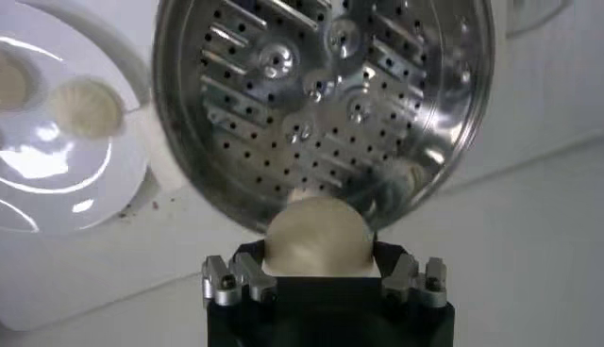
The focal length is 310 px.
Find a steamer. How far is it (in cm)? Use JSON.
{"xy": [321, 94], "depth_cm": 33.5}
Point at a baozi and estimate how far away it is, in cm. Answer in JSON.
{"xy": [315, 238], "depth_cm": 21.8}
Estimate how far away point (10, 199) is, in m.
0.458
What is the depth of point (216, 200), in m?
0.284
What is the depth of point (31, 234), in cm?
48.9
